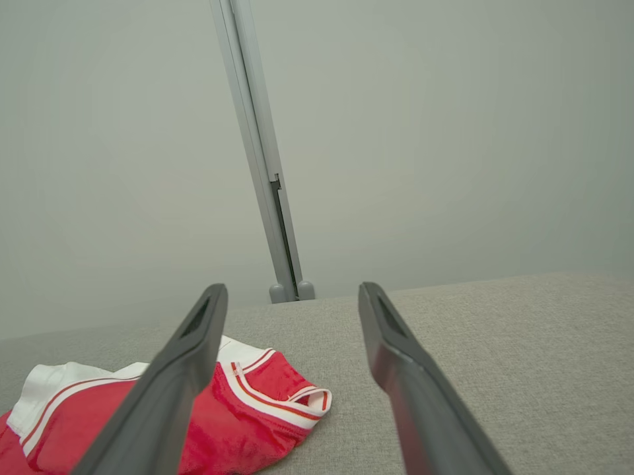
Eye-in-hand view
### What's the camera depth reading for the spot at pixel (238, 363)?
0.297 metres

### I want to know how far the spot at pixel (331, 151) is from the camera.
0.664 metres

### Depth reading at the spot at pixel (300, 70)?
0.612 metres

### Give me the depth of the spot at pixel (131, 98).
0.624 metres

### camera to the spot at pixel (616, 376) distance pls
0.262 metres

